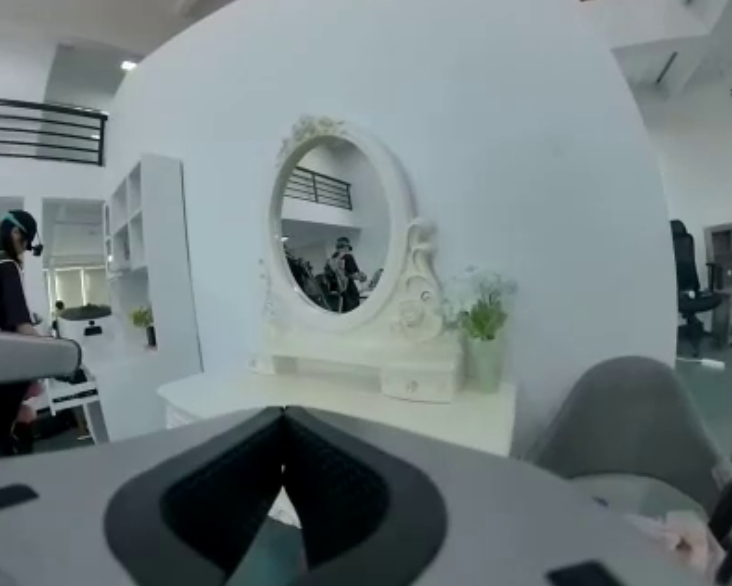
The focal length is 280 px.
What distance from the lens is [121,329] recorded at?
170.0cm

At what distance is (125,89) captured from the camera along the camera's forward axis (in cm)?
178.5

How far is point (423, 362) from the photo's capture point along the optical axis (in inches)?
25.32

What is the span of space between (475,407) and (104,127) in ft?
14.52

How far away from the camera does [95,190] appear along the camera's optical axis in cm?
204.5

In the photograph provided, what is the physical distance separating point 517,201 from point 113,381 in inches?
67.06

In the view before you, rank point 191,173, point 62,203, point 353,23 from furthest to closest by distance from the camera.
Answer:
point 62,203
point 191,173
point 353,23

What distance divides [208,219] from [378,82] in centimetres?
100.0

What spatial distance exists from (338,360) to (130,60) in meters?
5.07

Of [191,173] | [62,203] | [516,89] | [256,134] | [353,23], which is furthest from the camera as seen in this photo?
[62,203]

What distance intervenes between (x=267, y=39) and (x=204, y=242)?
40.69 inches

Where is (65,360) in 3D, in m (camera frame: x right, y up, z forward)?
(-0.186, -0.051, 0.112)

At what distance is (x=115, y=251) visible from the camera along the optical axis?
4.568 feet

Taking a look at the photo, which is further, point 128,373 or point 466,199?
point 128,373

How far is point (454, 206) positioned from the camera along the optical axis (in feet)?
2.38

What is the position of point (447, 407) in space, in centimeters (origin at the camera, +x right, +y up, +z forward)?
(18.2, -24.4, 61.2)

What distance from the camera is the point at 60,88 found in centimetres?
173.5

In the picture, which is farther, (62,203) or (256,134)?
(62,203)

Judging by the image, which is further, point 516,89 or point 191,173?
point 191,173

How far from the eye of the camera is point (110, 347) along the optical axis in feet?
4.42

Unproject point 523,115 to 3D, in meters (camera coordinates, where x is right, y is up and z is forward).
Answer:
(0.418, 0.418, 0.618)

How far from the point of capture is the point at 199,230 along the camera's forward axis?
125.7 cm

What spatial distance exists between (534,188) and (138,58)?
506.9cm
